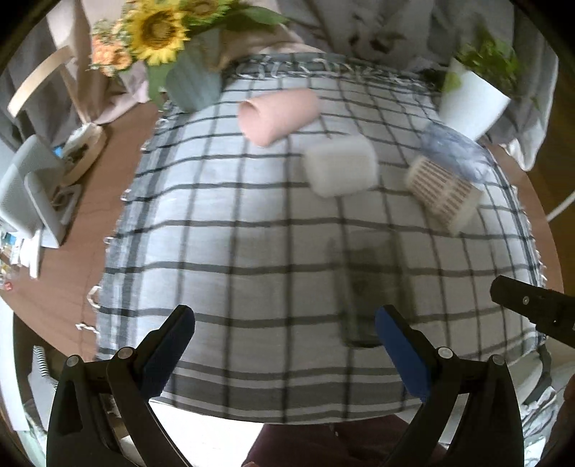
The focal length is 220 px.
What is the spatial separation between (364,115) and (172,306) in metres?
0.41

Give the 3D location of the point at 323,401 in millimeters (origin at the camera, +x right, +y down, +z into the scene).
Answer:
(36, 149, 168)

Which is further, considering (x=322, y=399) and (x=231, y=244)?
(x=231, y=244)

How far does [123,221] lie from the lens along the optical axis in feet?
0.83

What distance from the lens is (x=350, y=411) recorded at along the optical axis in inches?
6.36

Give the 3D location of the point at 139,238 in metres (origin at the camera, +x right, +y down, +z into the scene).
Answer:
(-0.189, -0.007, 0.241)

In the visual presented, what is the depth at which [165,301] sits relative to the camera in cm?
21.1

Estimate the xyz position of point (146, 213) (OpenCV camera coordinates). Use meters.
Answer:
(-0.189, -0.042, 0.256)

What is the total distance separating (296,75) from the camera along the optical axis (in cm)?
37.9

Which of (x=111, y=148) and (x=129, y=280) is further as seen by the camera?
(x=111, y=148)

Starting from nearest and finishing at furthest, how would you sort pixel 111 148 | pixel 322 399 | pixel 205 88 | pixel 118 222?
1. pixel 322 399
2. pixel 118 222
3. pixel 205 88
4. pixel 111 148

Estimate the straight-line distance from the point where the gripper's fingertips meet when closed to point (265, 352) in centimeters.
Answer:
9.1

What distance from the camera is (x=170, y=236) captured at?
241 millimetres

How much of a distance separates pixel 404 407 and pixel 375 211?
227mm

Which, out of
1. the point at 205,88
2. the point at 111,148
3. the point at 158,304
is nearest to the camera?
the point at 158,304

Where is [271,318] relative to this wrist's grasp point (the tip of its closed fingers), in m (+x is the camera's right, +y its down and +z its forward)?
(-0.013, 0.037, 0.072)

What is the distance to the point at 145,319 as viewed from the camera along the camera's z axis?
20.2cm

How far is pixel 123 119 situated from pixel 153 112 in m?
0.12

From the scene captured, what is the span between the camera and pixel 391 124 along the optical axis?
12.30 inches

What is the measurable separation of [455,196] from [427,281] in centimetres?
10.1

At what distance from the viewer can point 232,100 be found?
13.89 inches

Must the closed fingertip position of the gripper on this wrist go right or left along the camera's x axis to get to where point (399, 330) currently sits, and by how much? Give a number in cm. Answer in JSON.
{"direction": "right", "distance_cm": 4.9}

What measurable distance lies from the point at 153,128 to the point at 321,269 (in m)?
0.42

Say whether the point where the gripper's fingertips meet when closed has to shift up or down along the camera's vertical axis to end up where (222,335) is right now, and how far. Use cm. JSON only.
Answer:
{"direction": "down", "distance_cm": 5.5}

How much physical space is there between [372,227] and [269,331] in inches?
6.19

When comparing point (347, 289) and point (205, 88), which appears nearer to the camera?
point (347, 289)

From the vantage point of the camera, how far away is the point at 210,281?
0.717 ft
